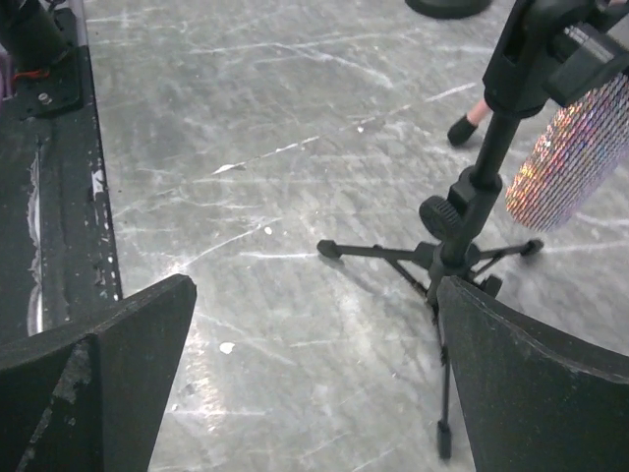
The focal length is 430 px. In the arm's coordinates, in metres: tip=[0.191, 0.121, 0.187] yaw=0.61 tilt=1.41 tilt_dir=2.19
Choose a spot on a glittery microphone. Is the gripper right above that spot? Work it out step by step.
Glittery microphone: at (598, 128)
Where the gripper would land: (339, 391)
Offset right in the image ≈ 0.125 m
Offset up in the image ≈ 0.075 m
Image right, in the arm's axes = (cos(yaw), sin(yaw)) = (cos(0.61), sin(0.61)) = (0.820, 0.573)
Image up, in the arm's axes = (-sin(yaw), cos(yaw)) = (-0.573, 0.820)
Move = offset right × image right + offset up × image up = 0.125 × (0.820, 0.573) + 0.075 × (-0.573, 0.820) = (0.060, 0.133) m
New position = tip + move = (0.191, 0.121) + (0.060, 0.133) = (0.251, 0.254) m
Length of the move = √(0.060² + 0.133²) = 0.146 m
Lined up (within 0.02 m)? 0.146 ≥ 0.02, so no
